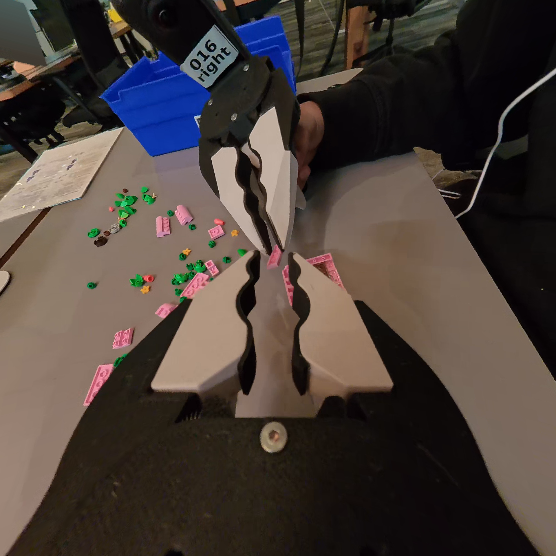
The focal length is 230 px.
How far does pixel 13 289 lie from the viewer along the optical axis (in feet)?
0.990

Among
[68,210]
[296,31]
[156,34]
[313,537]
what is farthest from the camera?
[296,31]

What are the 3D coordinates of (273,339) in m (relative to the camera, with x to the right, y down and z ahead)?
(-0.004, 0.051, 0.192)

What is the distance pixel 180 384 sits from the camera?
0.064 metres

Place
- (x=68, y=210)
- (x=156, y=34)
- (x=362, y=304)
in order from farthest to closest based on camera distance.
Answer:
1. (x=68, y=210)
2. (x=156, y=34)
3. (x=362, y=304)

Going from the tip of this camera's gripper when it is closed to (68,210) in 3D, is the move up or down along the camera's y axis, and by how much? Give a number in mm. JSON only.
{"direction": "up", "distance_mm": 99}

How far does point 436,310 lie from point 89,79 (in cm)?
274.6

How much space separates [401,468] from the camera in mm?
46

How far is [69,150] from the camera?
1.815 feet

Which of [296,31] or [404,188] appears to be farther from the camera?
[296,31]

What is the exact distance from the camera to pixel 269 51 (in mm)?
310

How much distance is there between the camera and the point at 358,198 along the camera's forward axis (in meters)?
0.263

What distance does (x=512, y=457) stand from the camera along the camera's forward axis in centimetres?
12.7

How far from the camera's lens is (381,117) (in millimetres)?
264

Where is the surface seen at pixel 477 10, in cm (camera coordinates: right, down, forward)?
(18.0, -24.1, 21.0)

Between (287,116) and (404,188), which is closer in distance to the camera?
(287,116)

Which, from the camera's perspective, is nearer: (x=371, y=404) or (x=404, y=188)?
(x=371, y=404)

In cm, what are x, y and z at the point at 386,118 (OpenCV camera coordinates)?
(12.2, -18.1, 26.3)

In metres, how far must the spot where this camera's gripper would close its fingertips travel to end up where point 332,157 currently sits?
0.209

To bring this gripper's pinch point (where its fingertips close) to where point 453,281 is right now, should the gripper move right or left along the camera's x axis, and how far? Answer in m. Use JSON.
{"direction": "right", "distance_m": 0.142}

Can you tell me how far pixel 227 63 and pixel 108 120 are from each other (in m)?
2.254

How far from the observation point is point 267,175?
157 mm

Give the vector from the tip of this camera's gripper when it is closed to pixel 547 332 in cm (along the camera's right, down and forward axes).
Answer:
(18.1, 5.1, 0.4)

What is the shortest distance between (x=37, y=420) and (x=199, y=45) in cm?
32.1

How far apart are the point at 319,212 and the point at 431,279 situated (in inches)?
5.14

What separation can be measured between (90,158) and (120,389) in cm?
62.8

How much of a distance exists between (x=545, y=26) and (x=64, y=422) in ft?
1.633
